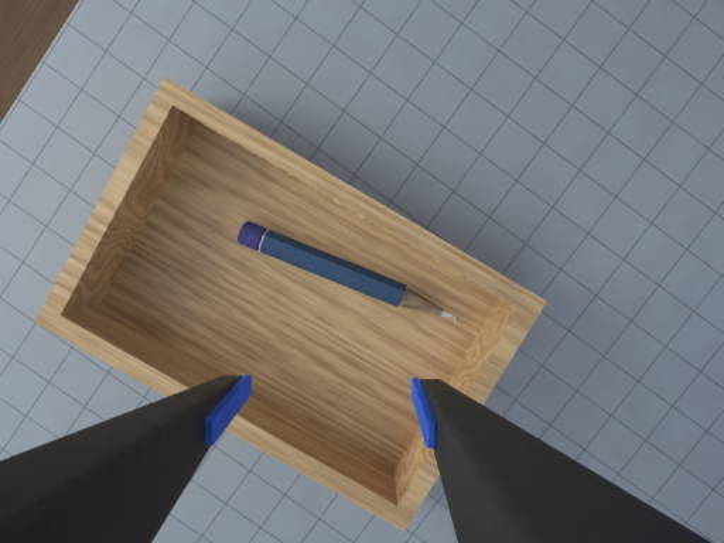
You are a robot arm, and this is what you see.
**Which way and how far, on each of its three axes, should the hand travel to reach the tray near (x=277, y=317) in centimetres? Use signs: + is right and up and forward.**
(-2.9, +1.1, +6.8)

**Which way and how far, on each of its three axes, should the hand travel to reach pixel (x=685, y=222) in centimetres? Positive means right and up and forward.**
(+15.5, +5.5, +6.9)

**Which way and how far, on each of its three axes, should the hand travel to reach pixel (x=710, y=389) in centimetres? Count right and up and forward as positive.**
(+17.1, -2.3, +7.1)

